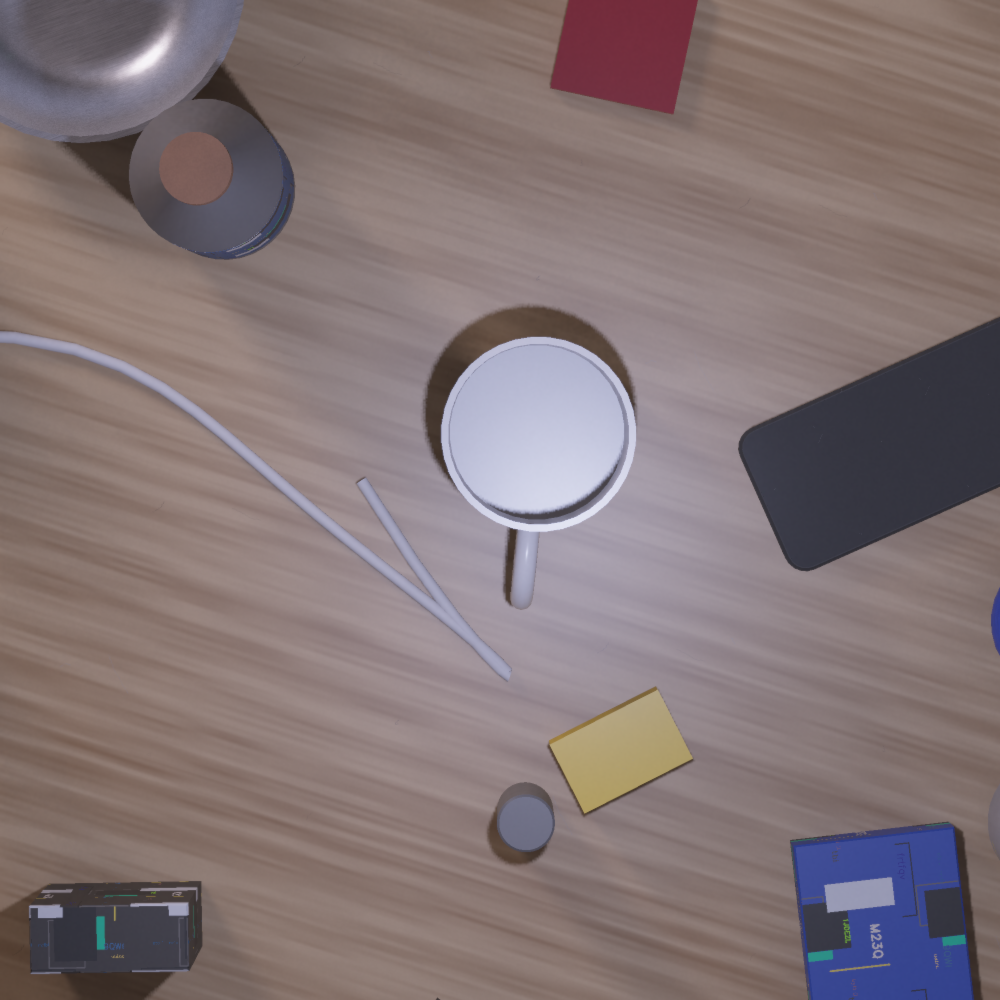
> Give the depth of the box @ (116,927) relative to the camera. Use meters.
1.9
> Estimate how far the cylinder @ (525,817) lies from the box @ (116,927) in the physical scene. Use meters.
0.2
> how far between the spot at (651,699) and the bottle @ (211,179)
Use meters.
0.3
